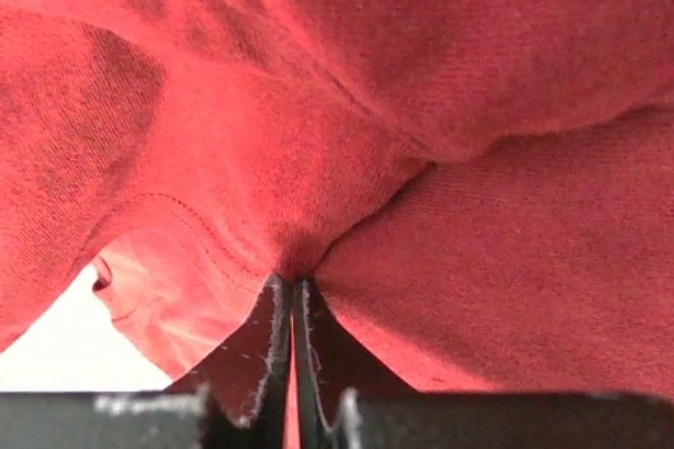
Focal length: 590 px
**Question:** State whether the maroon cloth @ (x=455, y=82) appears left or right of the gripper.
[a] left
[b] right
**Answer:** [b] right

